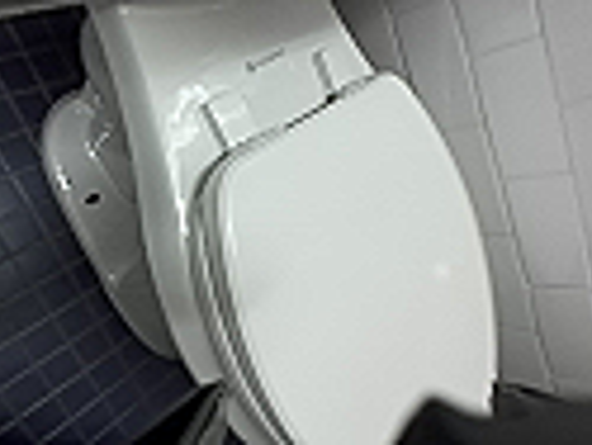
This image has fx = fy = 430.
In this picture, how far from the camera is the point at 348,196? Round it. It's 40 cm away.
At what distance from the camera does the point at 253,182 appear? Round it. 33 cm or so.
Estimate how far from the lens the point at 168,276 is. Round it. I'd estimate 33 cm.
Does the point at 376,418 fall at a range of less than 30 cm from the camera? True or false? false
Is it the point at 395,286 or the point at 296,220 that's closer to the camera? The point at 296,220 is closer to the camera.
